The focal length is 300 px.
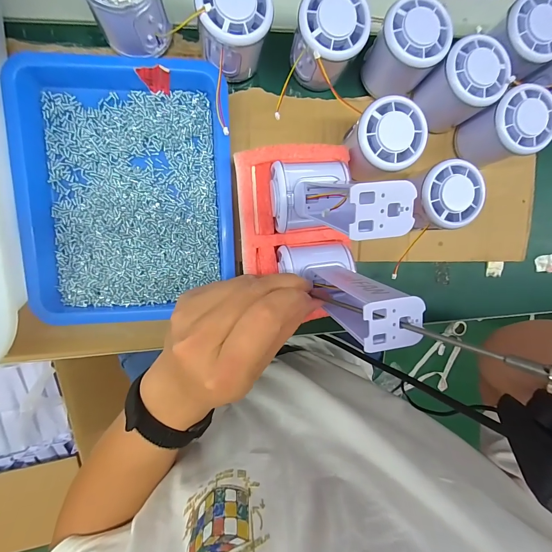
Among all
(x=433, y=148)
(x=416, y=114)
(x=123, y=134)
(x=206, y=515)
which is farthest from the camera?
(x=433, y=148)

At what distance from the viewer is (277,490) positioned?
0.749 feet

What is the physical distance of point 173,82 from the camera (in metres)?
0.260

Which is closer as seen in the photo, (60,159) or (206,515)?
(206,515)

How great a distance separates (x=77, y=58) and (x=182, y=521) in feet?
1.243

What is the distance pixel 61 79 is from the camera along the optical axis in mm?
255

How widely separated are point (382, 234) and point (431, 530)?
19.7cm

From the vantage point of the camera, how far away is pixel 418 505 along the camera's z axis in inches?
8.21

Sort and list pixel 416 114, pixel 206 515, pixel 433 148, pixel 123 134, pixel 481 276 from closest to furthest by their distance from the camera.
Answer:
pixel 206 515 < pixel 416 114 < pixel 123 134 < pixel 433 148 < pixel 481 276

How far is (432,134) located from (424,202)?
101 millimetres

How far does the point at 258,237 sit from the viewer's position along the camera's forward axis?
0.251 metres

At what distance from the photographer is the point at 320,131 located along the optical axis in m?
0.288

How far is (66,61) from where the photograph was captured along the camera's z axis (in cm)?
24.5

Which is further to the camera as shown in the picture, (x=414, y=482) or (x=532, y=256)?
(x=532, y=256)

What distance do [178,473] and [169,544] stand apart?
0.058 metres

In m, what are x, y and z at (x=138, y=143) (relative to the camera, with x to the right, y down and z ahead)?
(-0.123, -0.118, 0.266)

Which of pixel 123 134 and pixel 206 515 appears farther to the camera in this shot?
pixel 123 134

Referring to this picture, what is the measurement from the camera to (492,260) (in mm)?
323

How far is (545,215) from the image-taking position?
334 millimetres

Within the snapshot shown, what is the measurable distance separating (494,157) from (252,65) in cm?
24.1

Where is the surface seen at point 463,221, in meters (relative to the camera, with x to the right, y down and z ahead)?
(0.160, -0.046, 0.254)

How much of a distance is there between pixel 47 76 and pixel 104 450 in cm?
32.1

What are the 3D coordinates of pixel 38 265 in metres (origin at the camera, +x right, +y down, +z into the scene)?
(-0.202, -0.009, 0.253)
